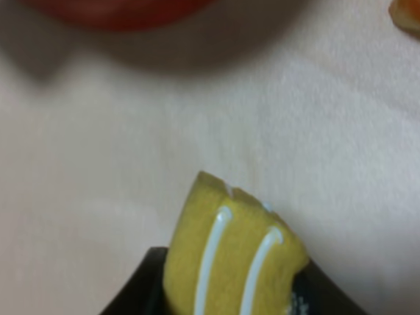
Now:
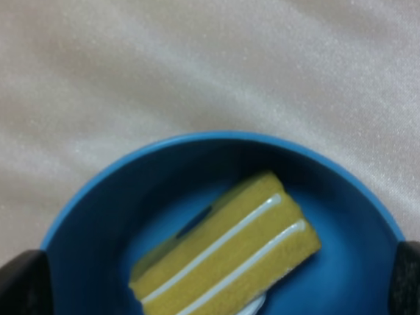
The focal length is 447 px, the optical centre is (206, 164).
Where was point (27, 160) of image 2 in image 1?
out of view
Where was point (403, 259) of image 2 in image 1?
on the gripper
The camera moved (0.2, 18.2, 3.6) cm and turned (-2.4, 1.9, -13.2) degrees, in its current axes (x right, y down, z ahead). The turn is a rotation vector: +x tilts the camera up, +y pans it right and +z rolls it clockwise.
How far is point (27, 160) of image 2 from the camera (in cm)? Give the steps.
Same point in image 1: out of view, so can't triangulate
Depth by eye ~ 17.8 cm
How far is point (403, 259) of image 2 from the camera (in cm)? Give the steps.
Same point in image 1: it moves with the camera, so can't triangulate
Depth by eye ~ 10.9 cm
